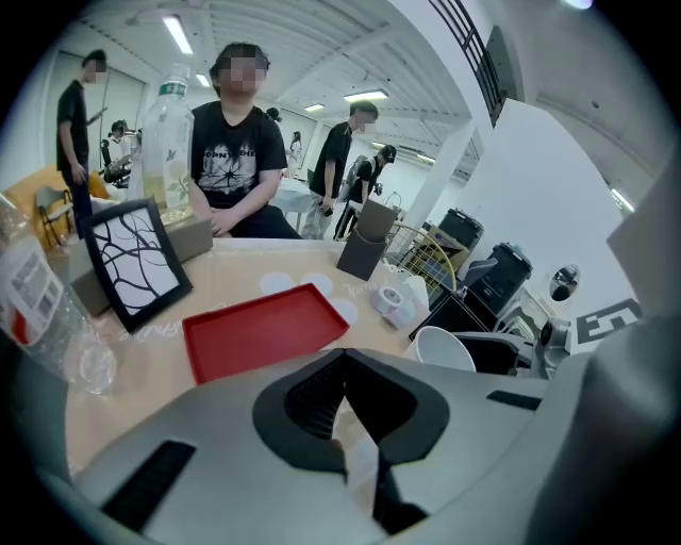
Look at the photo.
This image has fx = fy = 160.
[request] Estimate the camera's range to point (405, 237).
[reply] approx. 226.2 centimetres
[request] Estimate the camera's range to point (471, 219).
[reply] approx. 169.1 centimetres
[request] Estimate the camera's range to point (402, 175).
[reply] approx. 421.5 centimetres
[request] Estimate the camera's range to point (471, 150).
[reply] approx. 239.4 centimetres
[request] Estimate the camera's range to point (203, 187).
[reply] approx. 45.4 centimetres
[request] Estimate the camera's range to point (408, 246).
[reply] approx. 227.2 centimetres
